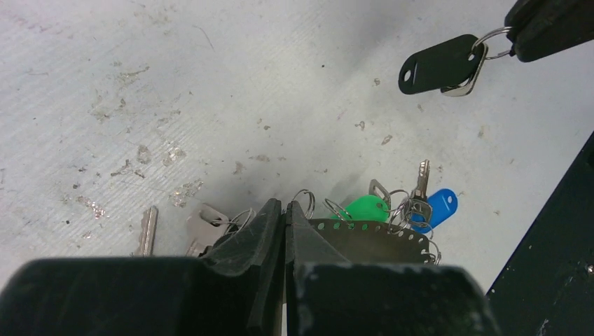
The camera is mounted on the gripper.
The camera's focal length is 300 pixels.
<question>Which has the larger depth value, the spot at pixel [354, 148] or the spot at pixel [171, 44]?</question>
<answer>The spot at pixel [354, 148].</answer>
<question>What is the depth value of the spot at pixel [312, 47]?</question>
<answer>8.4 inches.</answer>
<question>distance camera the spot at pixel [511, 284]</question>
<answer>10.2 inches.</answer>
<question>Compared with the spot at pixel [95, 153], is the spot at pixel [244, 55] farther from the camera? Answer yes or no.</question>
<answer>Yes.</answer>
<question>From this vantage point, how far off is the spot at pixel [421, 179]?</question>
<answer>9.3 inches.</answer>
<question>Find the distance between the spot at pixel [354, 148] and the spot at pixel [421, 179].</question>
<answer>2.5 inches.</answer>
